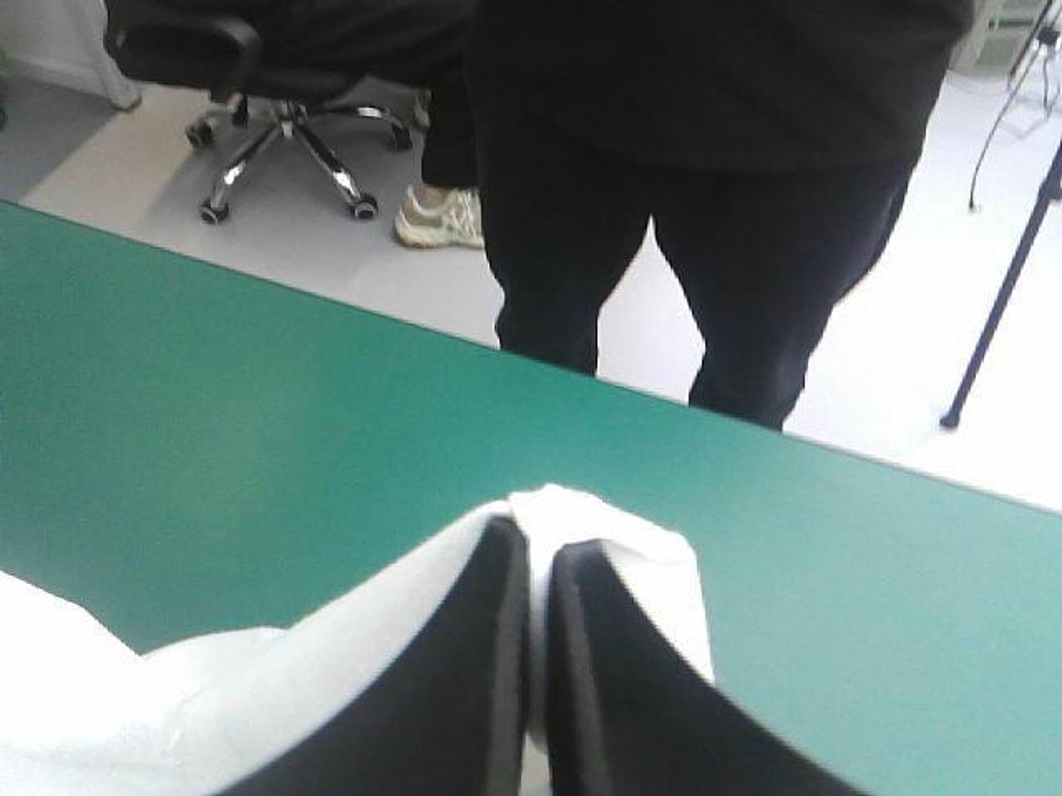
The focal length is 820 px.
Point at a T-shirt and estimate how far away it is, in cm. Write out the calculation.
Location: (709, 83)
Endpoints: (500, 85), (940, 85)
Span in pixels = 940 - 500 = 440 px
True span ≈ 35.3 cm
Depth = focal length × true span / span in pixels = 820 × 35.3 / 440 = 65.8 cm
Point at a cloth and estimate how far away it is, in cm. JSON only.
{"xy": [765, 249], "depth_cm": 74.5}
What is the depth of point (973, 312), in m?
1.664
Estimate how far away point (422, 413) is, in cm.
55.3
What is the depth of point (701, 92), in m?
0.624
